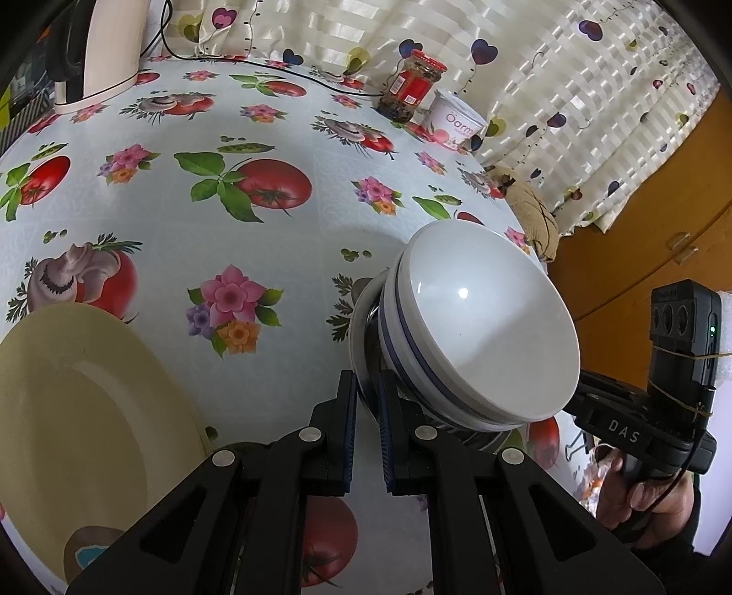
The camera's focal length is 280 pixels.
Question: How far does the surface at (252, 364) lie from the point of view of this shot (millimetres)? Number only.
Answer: 144

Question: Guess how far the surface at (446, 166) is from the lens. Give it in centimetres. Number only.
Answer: 39.2

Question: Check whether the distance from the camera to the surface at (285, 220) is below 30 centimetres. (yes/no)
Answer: Yes

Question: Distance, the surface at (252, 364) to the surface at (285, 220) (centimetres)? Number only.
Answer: 11.1

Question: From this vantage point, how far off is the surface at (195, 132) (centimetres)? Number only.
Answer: 20.0

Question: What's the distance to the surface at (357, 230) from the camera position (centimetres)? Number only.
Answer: 22.7

